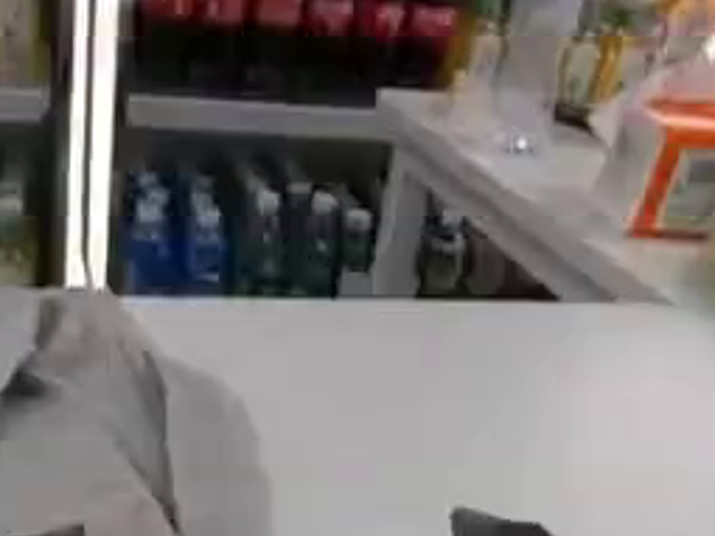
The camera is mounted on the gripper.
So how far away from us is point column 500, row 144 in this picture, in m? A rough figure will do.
0.93 meters
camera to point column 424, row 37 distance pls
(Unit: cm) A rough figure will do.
128 centimeters
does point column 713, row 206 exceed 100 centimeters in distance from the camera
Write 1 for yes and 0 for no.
0
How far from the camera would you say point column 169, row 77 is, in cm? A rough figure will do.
119 centimeters
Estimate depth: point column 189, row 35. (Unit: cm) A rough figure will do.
119 centimeters
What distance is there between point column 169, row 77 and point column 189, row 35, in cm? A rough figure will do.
6 centimeters
